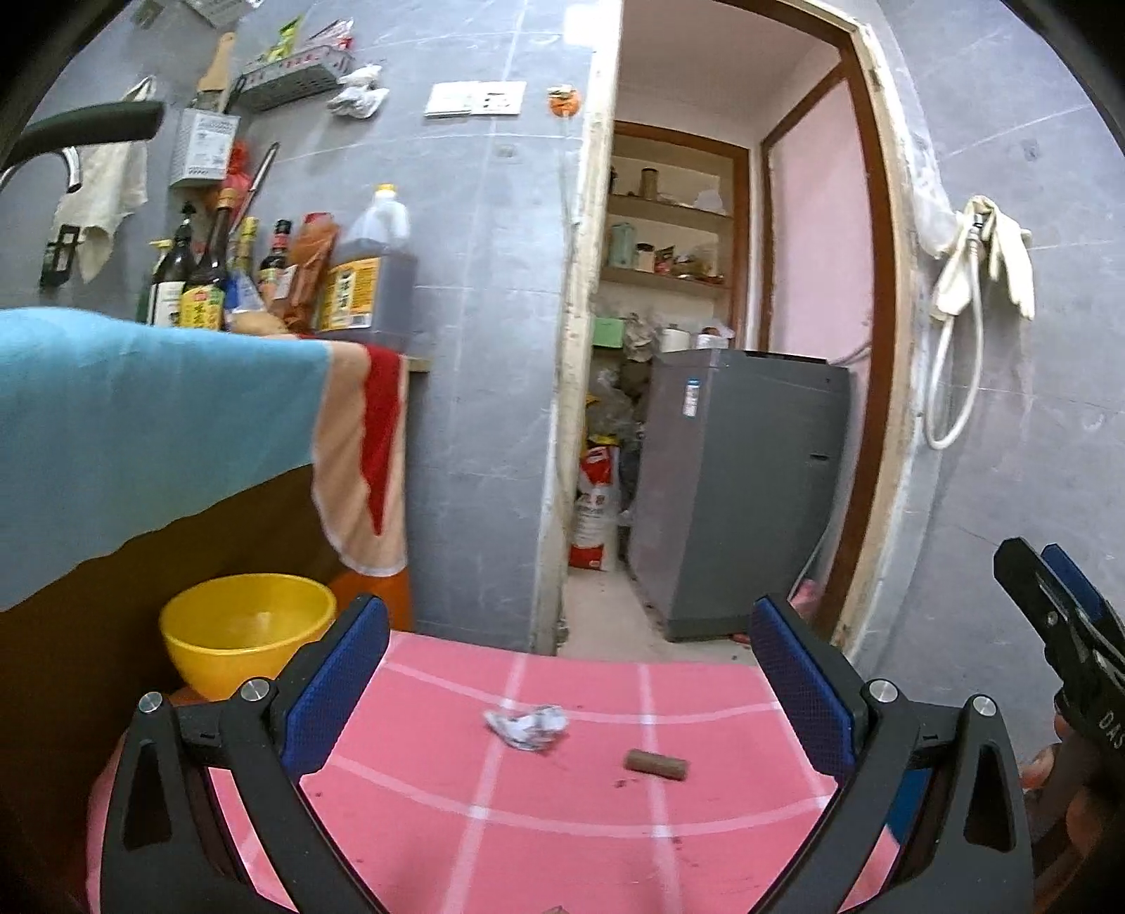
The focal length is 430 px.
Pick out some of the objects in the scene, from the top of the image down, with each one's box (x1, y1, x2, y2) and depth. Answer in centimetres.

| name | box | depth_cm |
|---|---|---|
| large plastic jug | [319, 184, 417, 352] | 46.2 |
| dark glass bottle | [258, 220, 292, 308] | 53.2 |
| gray washing machine | [628, 349, 851, 641] | 107.9 |
| red and white sack | [569, 446, 620, 571] | 164.9 |
| yellow bowl | [160, 574, 336, 700] | 23.7 |
| crumpled white paper | [484, 705, 568, 752] | 24.7 |
| brown cylinder | [624, 749, 688, 781] | 22.5 |

